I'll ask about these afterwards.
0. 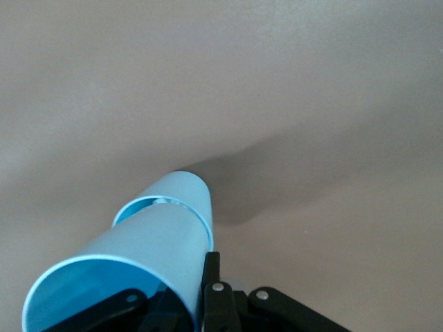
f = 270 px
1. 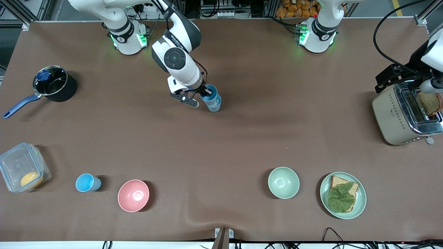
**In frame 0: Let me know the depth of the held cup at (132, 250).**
about 4.4 in

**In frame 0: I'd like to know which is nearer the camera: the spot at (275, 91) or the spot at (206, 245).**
the spot at (206, 245)

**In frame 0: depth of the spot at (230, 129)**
about 9.5 in

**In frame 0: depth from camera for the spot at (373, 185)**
about 9.9 in

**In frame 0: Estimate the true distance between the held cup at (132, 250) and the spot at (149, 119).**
about 6.0 in

